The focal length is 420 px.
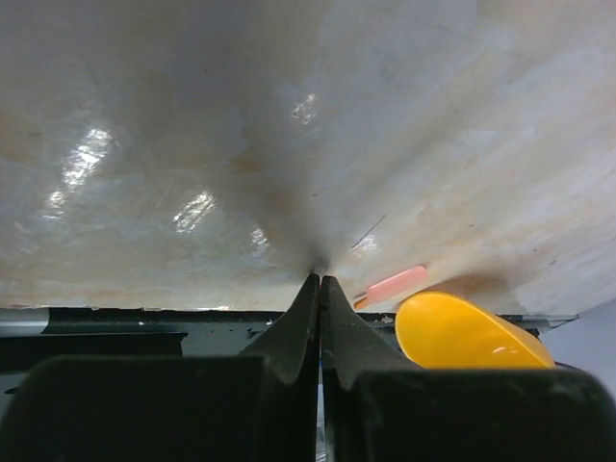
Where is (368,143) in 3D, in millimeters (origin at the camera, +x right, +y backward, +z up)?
(13, -90, 19)

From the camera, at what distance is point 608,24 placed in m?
0.08

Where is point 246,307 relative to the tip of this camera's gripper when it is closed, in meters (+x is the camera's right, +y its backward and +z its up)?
(-0.028, -0.006, -0.009)

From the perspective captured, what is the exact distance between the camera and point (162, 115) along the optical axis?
6.6 centimetres

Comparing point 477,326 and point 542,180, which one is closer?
point 542,180

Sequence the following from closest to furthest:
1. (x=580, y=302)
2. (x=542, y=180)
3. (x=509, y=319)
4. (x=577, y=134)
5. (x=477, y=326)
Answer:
(x=577, y=134) < (x=542, y=180) < (x=477, y=326) < (x=509, y=319) < (x=580, y=302)

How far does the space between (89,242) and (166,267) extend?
23mm

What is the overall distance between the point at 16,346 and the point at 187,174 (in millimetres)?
82

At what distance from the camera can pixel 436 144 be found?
98 mm

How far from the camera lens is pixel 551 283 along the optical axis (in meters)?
0.34

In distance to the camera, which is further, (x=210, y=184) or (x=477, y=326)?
(x=477, y=326)

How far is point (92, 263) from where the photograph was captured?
0.10 m

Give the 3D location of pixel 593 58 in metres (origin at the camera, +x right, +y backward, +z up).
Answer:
(0.062, -0.087, 0.037)

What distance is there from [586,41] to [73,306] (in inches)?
5.38

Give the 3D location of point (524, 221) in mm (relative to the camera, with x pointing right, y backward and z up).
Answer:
(90, -169, 4)

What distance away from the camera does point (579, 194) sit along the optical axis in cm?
16.2

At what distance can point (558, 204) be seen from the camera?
0.17m

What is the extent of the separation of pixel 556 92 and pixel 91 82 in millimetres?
96

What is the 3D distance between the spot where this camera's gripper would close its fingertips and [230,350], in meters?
0.06

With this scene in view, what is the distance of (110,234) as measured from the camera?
0.09 meters

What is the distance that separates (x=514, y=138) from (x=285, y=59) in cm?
7.2

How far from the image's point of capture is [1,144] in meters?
0.06

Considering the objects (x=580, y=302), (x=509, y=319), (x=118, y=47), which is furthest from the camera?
(x=580, y=302)

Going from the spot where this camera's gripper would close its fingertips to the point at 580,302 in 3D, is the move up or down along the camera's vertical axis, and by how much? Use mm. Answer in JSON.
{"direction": "down", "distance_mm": 79}

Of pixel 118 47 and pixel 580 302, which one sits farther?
pixel 580 302

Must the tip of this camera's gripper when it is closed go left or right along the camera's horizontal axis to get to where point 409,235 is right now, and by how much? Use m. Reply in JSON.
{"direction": "right", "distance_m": 0.030}
